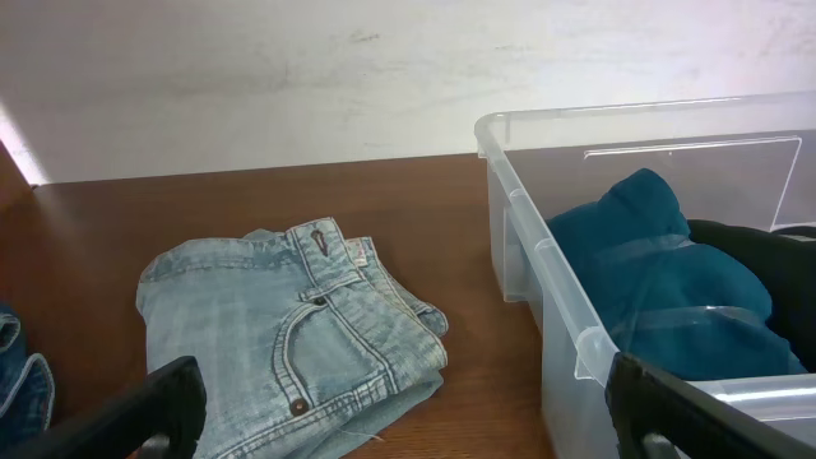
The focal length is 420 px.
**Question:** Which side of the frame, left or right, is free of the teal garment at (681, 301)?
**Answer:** Left.

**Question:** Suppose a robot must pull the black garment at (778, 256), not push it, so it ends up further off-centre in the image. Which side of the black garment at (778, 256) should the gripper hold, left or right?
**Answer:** Right.

